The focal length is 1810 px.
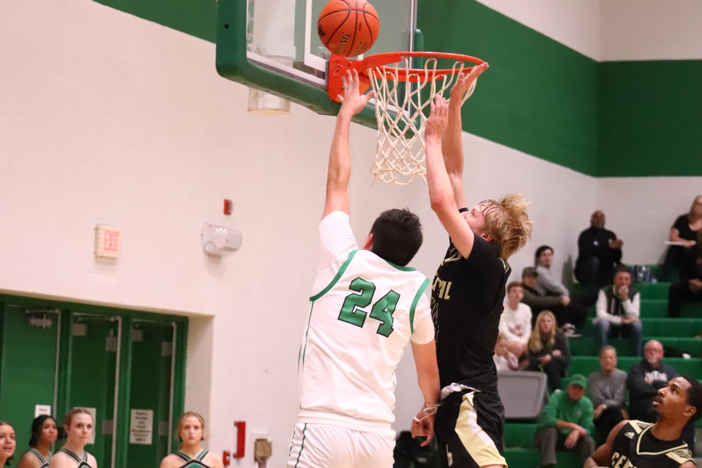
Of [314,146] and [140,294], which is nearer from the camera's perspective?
[140,294]

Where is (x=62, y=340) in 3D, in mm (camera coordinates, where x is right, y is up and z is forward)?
(-2597, -961, 16317)

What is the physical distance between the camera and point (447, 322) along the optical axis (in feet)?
29.5

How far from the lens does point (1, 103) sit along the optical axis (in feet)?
47.7

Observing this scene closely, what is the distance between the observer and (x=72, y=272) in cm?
1546

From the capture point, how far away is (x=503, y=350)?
2282 cm

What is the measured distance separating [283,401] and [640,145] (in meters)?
12.0

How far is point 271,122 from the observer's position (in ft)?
62.7

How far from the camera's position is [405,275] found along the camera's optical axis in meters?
7.98

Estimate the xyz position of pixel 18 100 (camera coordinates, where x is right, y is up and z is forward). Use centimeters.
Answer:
(-271, 109, 1475)

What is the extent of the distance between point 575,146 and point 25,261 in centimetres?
1514

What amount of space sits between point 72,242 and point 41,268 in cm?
49

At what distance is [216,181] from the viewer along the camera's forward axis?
58.6 ft

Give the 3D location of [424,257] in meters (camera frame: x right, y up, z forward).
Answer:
(0.91, -0.30, 22.56)

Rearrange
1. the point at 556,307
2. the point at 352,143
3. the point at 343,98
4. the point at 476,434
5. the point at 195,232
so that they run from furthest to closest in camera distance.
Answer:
the point at 556,307
the point at 352,143
the point at 195,232
the point at 343,98
the point at 476,434

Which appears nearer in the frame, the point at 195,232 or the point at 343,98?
the point at 343,98

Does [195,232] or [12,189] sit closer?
[12,189]

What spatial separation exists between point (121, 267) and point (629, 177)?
1465 cm

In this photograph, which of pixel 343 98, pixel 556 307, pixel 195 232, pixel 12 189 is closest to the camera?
pixel 343 98

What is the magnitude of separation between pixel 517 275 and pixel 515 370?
3.03 metres

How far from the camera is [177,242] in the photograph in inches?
674

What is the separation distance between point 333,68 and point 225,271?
6.77m

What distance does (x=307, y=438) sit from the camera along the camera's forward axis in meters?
7.69
